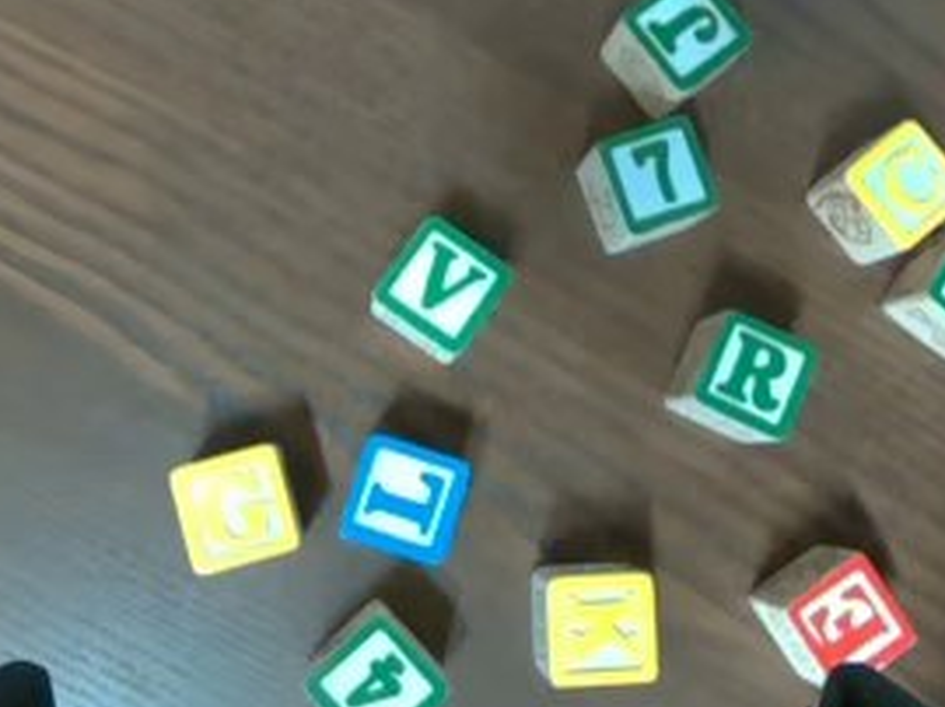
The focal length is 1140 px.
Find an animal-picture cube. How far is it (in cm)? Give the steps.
Location: (887, 201)
Edges: (833, 238), (942, 156)
Size in the image = √((942 − 833)² + (238 − 156)²) = 136 px
Physical size ≈ 4.0 cm
Depth = focal length × physical size / size in the image = 1140 × 4.0 / 136 = 33.5 cm
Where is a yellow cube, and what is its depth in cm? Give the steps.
Location: (232, 491)
Edges: (180, 523), (292, 495)
Size in the image = √((292 − 180)² + (523 − 495)²) = 115 px
Physical size ≈ 3.2 cm
Depth = focal length × physical size / size in the image = 1140 × 3.2 / 115 = 31.7 cm
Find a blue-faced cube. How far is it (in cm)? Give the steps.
Location: (411, 481)
Edges: (391, 555), (421, 450)
Size in the image = √((421 − 391)² + (555 − 450)²) = 109 px
Physical size ≈ 3.0 cm
Depth = focal length × physical size / size in the image = 1140 × 3.0 / 109 = 31.4 cm
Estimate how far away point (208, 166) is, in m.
0.356
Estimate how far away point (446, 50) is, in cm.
36.5
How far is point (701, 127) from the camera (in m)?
0.368
